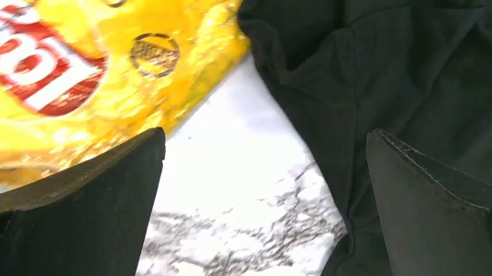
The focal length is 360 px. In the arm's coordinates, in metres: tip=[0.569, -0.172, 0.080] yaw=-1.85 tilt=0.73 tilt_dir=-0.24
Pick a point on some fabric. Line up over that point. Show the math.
Fabric: pixel (392, 19)
Going straight down, the gripper lands at: (273, 110)
Error right in the picture: about 0.064 m
Error up in the picture: about 0.050 m
Picture right, in the arm's axes = (cos(yaw), sin(yaw)) = (cos(-1.85), sin(-1.85)) = (-0.276, -0.961)
Picture up, in the arm's axes = (-sin(yaw), cos(yaw)) = (0.961, -0.276)
Move = error right * picture right + error up * picture up = 0.064 * (-0.276, -0.961) + 0.050 * (0.961, -0.276) = (0.030, -0.075) m
New position = tip + move = (0.569, -0.172) + (0.030, -0.075) = (0.599, -0.247) m
Distance to move = sqrt(0.030^2 + (-0.075)^2) = 0.081 m
Lined up already (within 0.02 m)? 0.081 >= 0.02, so no
